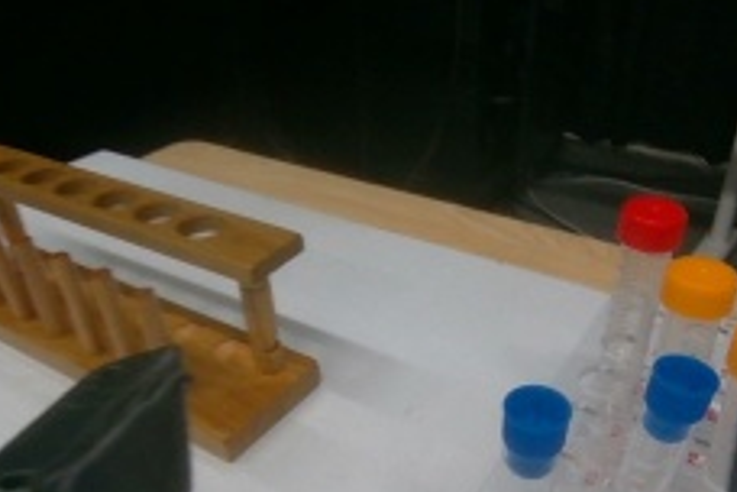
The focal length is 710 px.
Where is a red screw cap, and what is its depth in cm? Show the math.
Position in the image: (651, 228)
Edges: (618, 215), (684, 232)
Size in the image = √((684 − 618)² + (232 − 215)²) = 68 px
Physical size ≈ 2.1 cm
Depth = focal length × physical size ÷ size in the image = 710 × 2.1 ÷ 68 = 21.9 cm
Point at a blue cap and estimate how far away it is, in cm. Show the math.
Position in the image: (534, 406)
Edges: (536, 386), (536, 477)
Size in the image = 477 − 386 = 91 px
Physical size ≈ 2.2 cm
Depth = focal length × physical size ÷ size in the image = 710 × 2.2 ÷ 91 = 17.2 cm
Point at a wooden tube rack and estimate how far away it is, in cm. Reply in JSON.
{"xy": [50, 305], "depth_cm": 36.7}
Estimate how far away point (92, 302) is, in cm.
34.5
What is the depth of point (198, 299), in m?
0.432
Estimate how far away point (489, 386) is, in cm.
35.7
